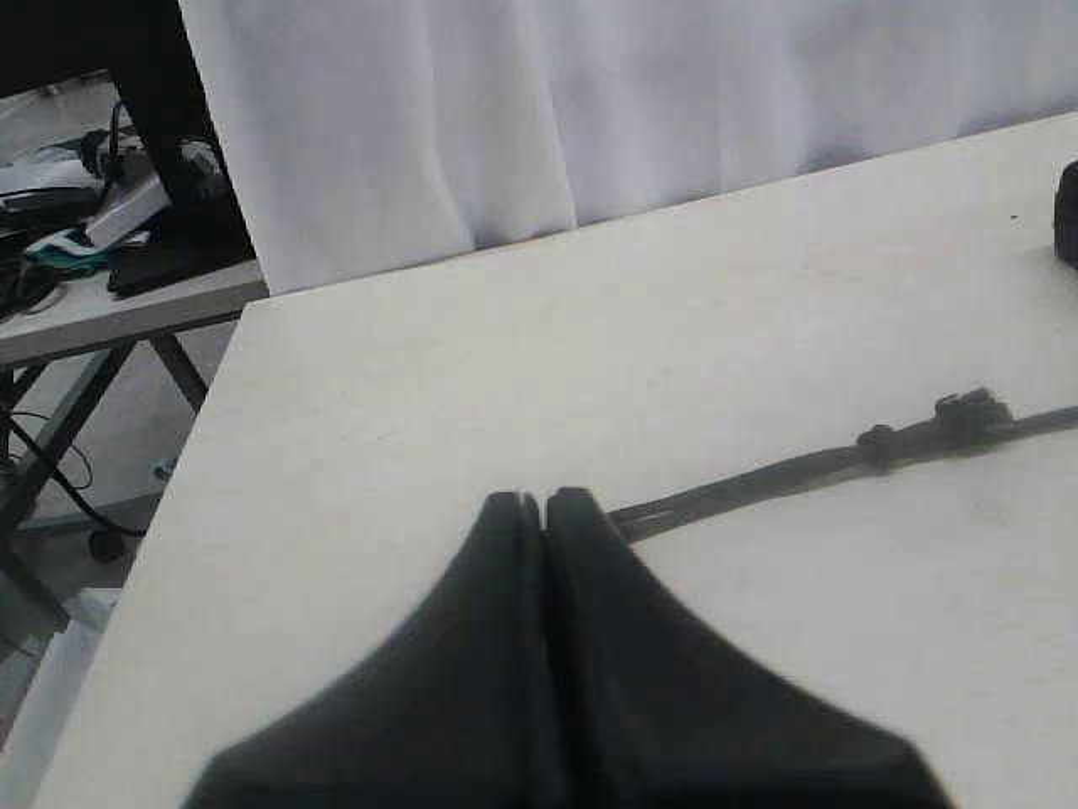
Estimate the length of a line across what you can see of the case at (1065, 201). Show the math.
Physical size: about 5.4 cm
Edges: (1065, 167), (1065, 262)
Apparent size = 262 - 167 = 95 px
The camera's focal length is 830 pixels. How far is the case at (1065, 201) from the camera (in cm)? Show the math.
Distance = focal length * physical size / apparent size = 830 * 5.4 / 95 = 47.2 cm
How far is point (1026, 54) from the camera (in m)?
0.662
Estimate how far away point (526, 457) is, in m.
0.443
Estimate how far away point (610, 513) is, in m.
0.393
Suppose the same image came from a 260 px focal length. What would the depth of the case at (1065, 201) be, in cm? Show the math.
Distance = focal length * physical size / apparent size = 260 * 5.4 / 95 = 14.8 cm
